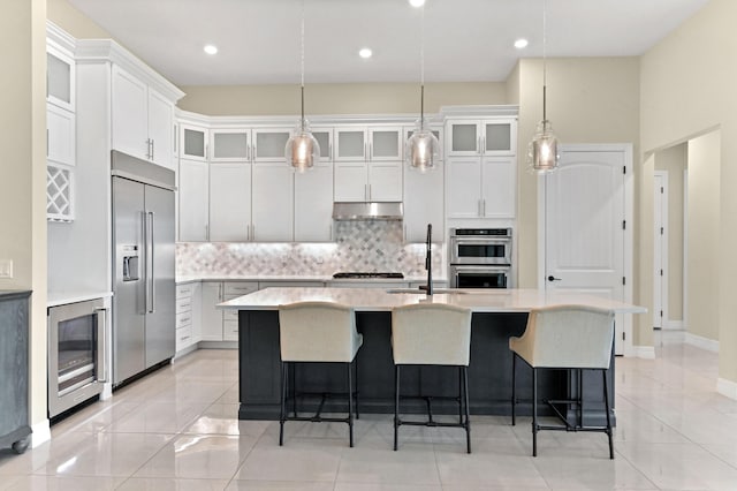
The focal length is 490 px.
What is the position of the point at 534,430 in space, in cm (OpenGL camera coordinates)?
(101, -113, -298)

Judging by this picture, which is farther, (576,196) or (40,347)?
(576,196)

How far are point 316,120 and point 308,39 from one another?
1168 mm

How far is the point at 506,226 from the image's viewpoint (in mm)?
5730

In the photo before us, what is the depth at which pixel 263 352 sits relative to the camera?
3645 mm

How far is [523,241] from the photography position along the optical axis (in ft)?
18.5

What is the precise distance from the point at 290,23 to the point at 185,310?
3.38 metres

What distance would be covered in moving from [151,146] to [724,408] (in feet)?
18.5

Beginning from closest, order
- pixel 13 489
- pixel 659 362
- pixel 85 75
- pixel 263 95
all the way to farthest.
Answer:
pixel 13 489
pixel 85 75
pixel 659 362
pixel 263 95

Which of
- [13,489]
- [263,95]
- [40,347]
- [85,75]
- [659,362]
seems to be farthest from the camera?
[263,95]

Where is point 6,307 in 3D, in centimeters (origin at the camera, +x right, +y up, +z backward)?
(-218, -37, -294)

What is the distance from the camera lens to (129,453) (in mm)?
3043

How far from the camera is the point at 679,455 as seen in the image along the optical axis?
3.01 metres

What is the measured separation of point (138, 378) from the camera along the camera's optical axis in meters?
4.77

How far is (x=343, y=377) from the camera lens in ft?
12.1

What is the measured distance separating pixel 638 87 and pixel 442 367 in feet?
14.0

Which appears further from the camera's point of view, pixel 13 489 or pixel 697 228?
pixel 697 228

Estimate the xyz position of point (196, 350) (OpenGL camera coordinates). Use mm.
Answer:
(-2135, -1307, -6062)

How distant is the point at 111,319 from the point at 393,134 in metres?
3.78

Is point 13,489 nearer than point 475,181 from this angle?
Yes

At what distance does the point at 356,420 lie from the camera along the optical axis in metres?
3.58

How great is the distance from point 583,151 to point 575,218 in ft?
2.55

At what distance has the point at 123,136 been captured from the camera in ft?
14.5
